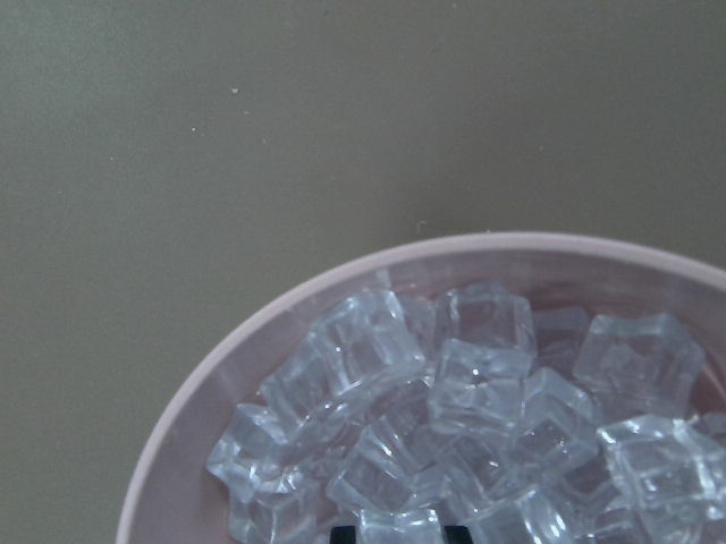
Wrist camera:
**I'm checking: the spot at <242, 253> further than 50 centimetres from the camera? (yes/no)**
no

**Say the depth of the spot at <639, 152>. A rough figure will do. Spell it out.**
nineteen centimetres

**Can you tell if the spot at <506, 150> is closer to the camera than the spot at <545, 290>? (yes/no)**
no

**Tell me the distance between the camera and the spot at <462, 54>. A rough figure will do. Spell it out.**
twenty centimetres

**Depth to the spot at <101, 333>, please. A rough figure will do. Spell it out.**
twenty-five centimetres

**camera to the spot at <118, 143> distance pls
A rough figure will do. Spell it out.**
twenty-four centimetres

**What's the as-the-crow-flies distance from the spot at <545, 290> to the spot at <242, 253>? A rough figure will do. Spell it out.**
thirteen centimetres

